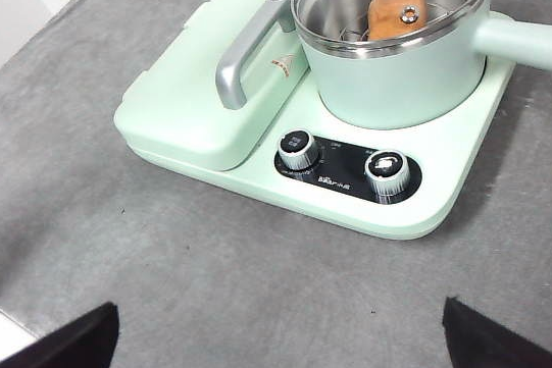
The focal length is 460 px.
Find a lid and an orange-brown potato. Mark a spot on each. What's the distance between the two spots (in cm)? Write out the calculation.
Lid: pixel (332, 0), depth ~ 38.8 cm
Orange-brown potato: pixel (387, 23), depth ~ 35.2 cm
Gap across the image ~ 5.1 cm
Depth gap = 38.8 - 35.2 = 3.6 cm
Distance = sqrt(gap across the image**2 + depth gap**2) = sqrt(5.1**2 + 3.6**2) = 6.2 cm
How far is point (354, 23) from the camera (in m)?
0.398
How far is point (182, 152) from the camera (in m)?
0.441
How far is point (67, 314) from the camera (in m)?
0.467
